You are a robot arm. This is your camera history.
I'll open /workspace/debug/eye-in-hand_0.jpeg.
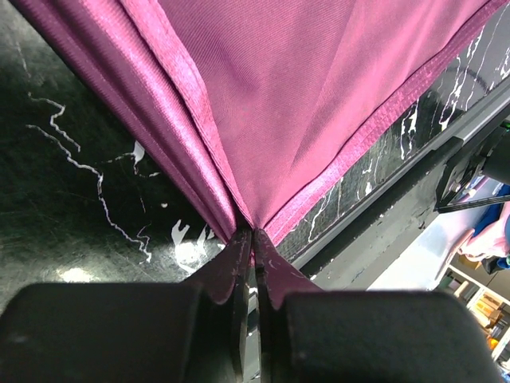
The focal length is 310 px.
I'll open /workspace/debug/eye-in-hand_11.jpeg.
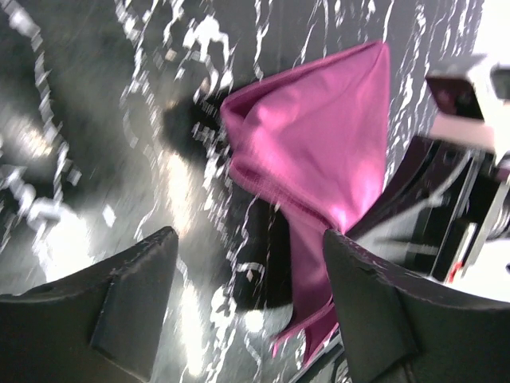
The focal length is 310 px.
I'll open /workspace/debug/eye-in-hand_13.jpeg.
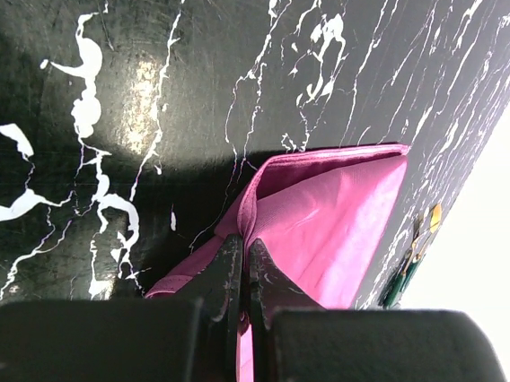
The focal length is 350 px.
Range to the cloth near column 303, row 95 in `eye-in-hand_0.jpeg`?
approx. 5.2 inches
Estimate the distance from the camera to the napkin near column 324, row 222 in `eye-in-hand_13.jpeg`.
approx. 8.9 inches
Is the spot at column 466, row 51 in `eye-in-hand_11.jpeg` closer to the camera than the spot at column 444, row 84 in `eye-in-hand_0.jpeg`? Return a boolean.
false
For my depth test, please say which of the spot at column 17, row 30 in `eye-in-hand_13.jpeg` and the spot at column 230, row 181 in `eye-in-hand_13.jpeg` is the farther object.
the spot at column 230, row 181 in `eye-in-hand_13.jpeg`
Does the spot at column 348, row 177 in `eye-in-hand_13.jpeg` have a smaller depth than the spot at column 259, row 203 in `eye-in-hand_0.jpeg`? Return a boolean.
false
